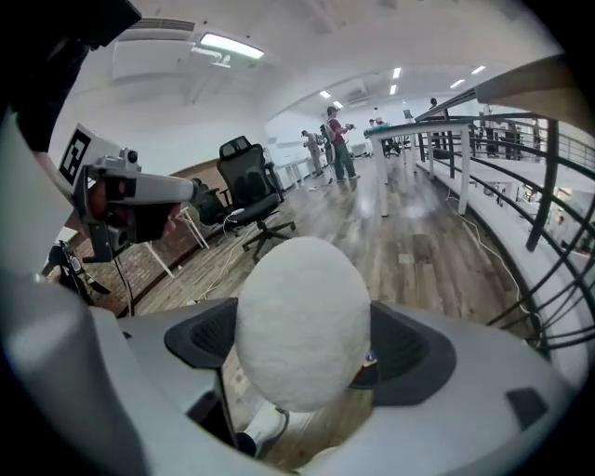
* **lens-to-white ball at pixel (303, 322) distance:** 0.07 m.
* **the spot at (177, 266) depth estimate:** 1.94 m.
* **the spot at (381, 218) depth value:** 1.19 m.
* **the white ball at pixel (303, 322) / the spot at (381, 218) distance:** 1.35 m.
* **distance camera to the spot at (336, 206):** 1.78 m.
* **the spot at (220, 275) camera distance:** 1.27 m.
